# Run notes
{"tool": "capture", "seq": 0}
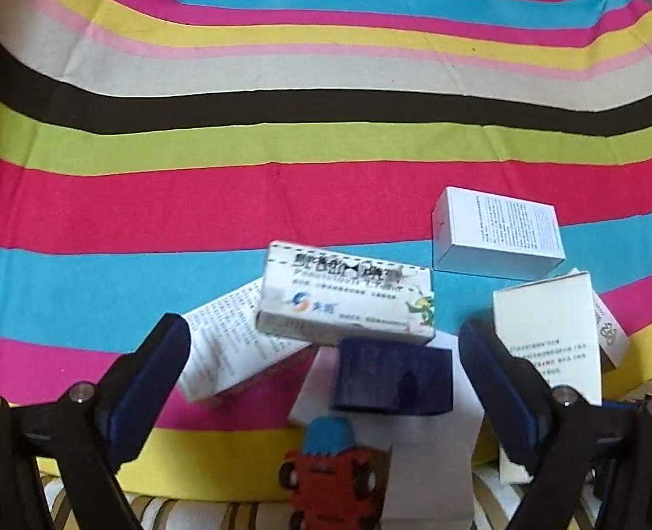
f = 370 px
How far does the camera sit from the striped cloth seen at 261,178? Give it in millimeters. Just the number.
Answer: 241
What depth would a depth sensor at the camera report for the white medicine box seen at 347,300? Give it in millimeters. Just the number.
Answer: 144
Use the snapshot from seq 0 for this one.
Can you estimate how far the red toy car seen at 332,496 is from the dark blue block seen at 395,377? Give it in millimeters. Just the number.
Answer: 55
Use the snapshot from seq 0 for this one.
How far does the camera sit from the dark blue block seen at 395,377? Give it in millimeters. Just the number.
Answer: 139
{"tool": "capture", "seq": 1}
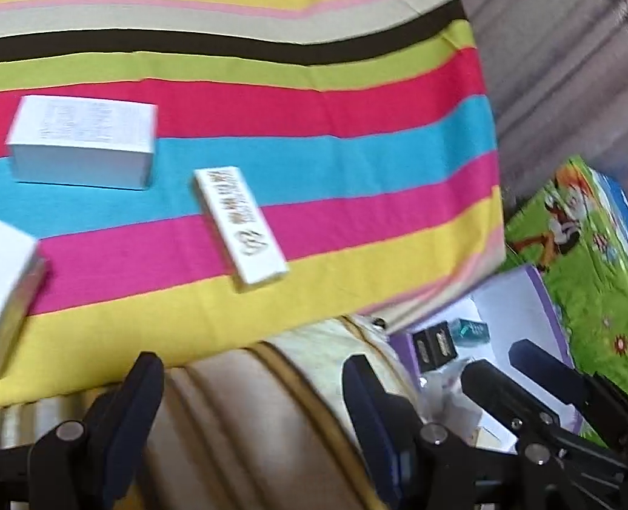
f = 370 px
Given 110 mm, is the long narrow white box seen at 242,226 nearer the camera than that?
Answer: Nope
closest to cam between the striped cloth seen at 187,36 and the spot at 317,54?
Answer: striped cloth seen at 187,36
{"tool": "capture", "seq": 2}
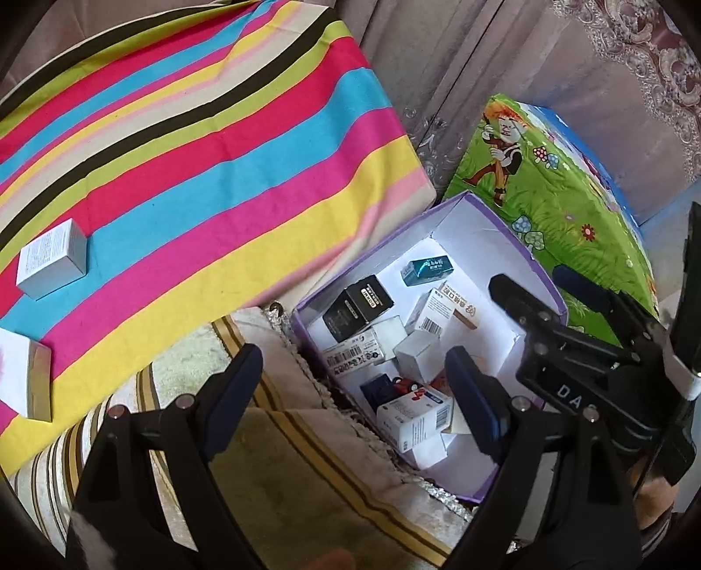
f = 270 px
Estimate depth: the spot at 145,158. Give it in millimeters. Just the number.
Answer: 222
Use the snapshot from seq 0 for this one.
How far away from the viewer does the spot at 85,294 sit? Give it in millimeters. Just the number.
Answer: 193
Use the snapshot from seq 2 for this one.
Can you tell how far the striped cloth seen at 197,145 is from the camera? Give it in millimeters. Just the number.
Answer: 251
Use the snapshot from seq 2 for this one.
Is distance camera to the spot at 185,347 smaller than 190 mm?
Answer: Yep
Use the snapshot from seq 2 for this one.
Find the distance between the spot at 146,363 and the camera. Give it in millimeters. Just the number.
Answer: 146
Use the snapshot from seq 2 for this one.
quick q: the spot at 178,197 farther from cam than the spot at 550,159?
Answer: Nope
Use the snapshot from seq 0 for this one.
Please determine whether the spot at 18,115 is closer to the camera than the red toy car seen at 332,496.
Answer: Nope
